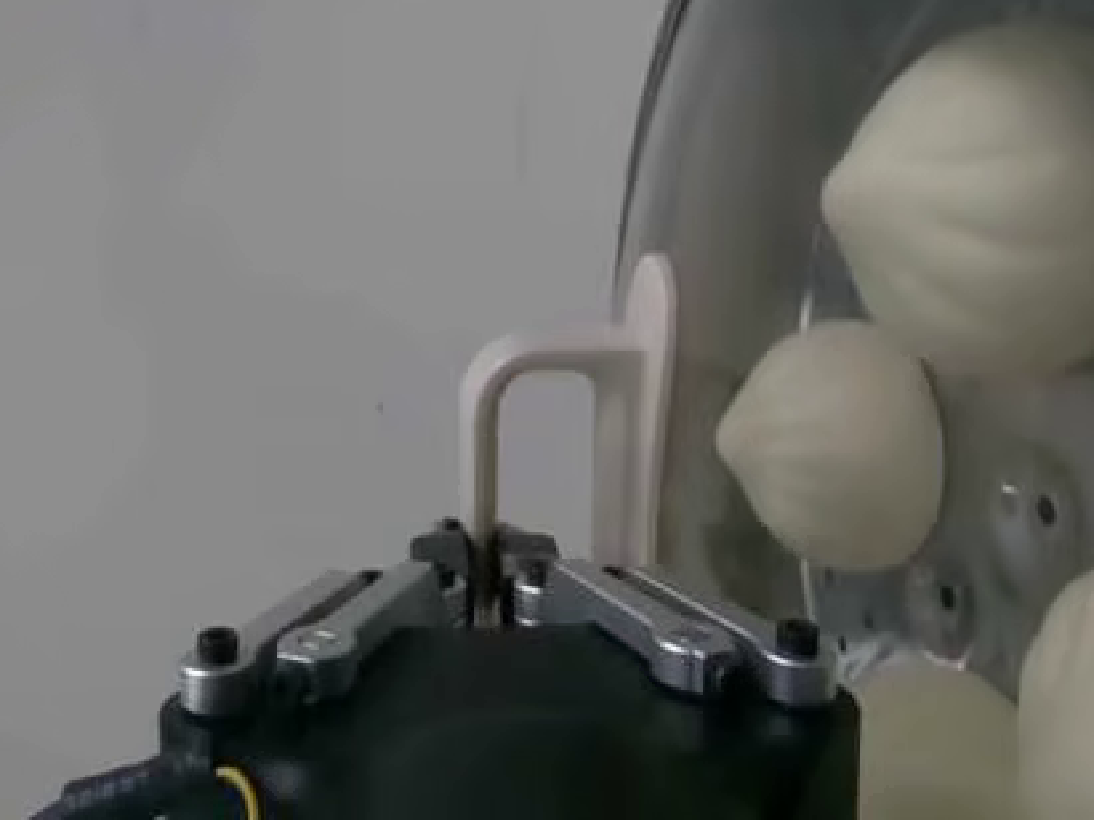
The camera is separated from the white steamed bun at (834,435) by 24.6 cm.
